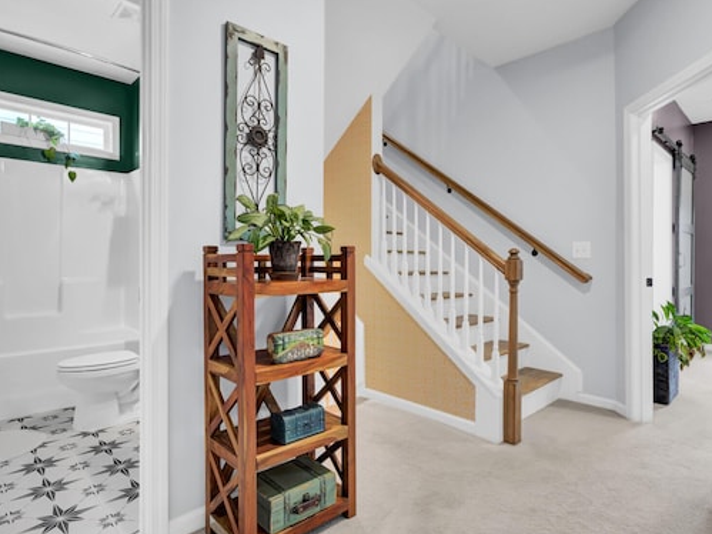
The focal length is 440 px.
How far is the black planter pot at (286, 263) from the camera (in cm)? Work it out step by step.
Endpoints: (284, 241), (284, 280)
True size ≈ 14.1 cm
Size in the image = 280 - 241 = 39 px
Distance from the camera = focal length × true size / size in the image = 440 × 14.1 / 39 = 159.1 cm
